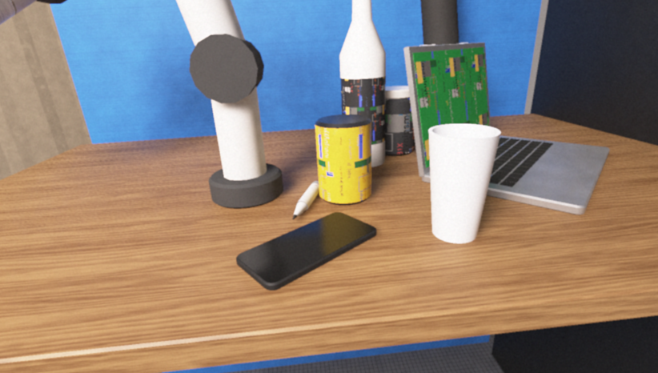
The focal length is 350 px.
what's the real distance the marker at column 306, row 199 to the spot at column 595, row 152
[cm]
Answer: It comes to 50.3 cm.
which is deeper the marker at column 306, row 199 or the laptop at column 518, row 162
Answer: The laptop is more distant.
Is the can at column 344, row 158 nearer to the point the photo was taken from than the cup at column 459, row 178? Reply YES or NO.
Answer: NO
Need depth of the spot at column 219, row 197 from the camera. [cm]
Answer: It's about 46.9 cm away.
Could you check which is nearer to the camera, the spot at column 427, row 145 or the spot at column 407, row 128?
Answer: That's the spot at column 427, row 145.
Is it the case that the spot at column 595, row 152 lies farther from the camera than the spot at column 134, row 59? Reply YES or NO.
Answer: NO
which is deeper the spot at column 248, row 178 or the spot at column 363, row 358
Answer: I'd go with the spot at column 363, row 358.
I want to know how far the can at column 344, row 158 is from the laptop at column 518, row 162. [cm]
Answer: approx 30.9 cm
